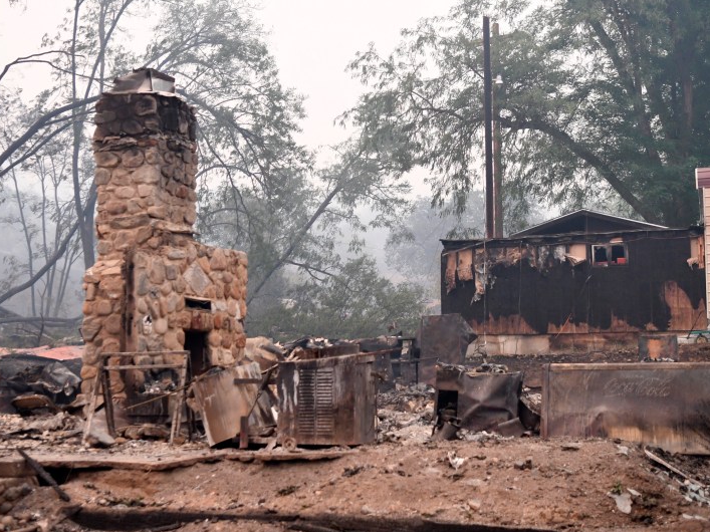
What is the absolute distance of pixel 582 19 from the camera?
2869 centimetres

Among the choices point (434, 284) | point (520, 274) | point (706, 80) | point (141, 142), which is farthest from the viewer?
point (434, 284)

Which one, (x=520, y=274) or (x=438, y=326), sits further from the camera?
(x=520, y=274)

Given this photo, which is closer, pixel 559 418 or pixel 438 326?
pixel 559 418

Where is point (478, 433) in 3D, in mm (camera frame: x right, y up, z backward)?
(1426, -1930, -9484)

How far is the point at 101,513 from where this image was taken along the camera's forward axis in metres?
7.02

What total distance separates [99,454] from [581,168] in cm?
2548

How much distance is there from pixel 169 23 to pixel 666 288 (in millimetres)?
22874

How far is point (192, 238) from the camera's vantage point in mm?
10979

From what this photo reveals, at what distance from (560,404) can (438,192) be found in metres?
22.9

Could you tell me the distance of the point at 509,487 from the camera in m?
6.61

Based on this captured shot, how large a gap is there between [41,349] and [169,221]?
34.8 feet

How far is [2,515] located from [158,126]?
535 centimetres

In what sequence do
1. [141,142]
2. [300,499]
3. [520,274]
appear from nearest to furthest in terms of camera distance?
[300,499], [141,142], [520,274]

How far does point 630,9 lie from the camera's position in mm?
29214

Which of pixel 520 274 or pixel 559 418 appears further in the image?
pixel 520 274

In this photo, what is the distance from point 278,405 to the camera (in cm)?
846

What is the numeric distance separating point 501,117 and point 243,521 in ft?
83.0

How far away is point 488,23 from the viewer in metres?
26.0

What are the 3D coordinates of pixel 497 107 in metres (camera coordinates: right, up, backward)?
(5.12, 5.68, -29.44)

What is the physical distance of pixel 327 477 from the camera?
7.20 m

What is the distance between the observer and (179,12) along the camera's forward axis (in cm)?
3369

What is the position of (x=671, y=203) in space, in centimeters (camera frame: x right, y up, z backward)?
(1120, 222, -2898)
